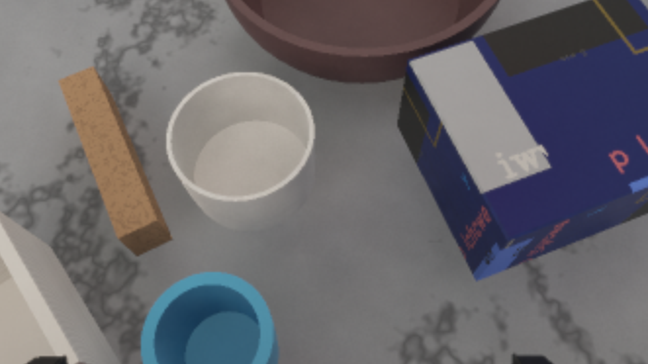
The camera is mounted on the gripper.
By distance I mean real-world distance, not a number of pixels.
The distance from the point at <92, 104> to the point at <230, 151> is 6 centimetres.
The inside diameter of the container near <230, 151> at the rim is 5 centimetres.
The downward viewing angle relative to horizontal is 65°.
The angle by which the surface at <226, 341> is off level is 0°.
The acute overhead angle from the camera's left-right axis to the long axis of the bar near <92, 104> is 63°.
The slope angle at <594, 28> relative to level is 0°.
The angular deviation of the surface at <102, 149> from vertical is 90°.
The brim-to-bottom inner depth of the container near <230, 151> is 3 centimetres.
